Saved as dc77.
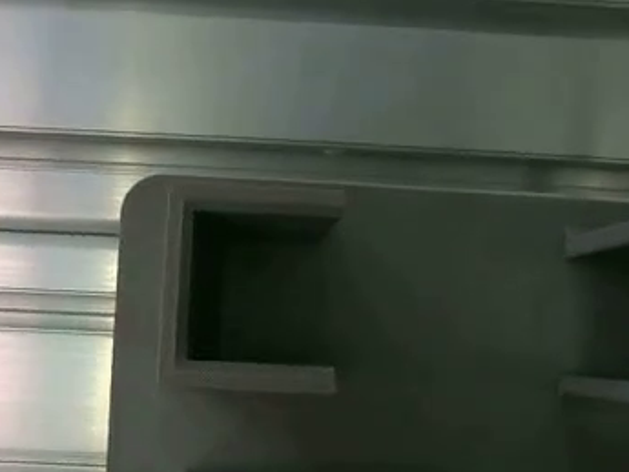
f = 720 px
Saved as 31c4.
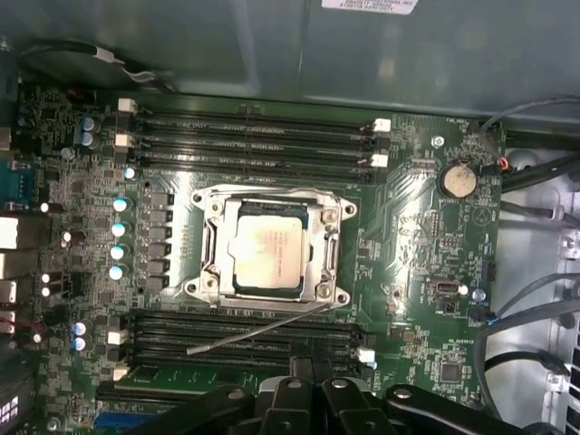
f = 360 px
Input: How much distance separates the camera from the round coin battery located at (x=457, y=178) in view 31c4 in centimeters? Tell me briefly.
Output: About 22.2 cm.
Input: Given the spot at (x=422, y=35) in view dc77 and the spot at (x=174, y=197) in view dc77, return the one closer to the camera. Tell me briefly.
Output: Should be the spot at (x=174, y=197) in view dc77.
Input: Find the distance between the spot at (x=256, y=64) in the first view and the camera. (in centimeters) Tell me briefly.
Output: It's 18.4 cm away.
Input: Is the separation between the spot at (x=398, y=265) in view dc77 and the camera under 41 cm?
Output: yes
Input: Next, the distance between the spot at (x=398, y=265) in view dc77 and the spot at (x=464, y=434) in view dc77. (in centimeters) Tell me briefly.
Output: Roughly 4.3 cm.
